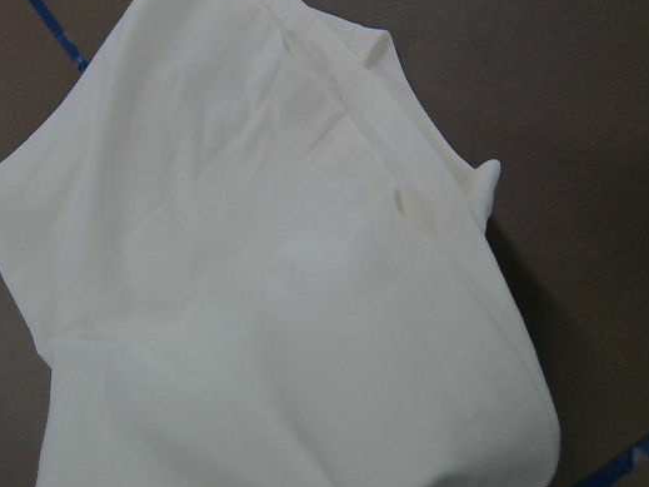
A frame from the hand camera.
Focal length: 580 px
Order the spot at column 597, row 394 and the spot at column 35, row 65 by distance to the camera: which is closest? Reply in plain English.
Out of the spot at column 597, row 394 and the spot at column 35, row 65, closest to the camera is the spot at column 597, row 394.
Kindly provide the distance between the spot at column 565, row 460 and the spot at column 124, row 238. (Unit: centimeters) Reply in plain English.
In the real scene, the spot at column 565, row 460 and the spot at column 124, row 238 are separated by 30.8 centimetres, point to point.
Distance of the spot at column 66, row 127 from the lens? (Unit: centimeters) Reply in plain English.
From the look of it, the spot at column 66, row 127 is 45.4 centimetres from the camera.
